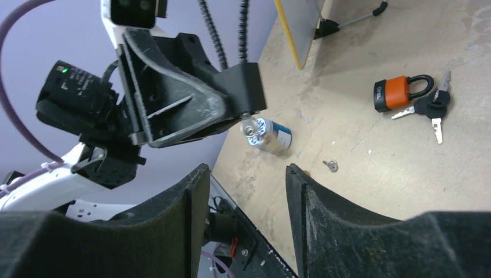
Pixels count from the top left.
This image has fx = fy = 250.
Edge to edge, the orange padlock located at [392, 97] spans 4.2 centimeters.
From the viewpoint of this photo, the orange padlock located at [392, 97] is 34.5 centimeters away.
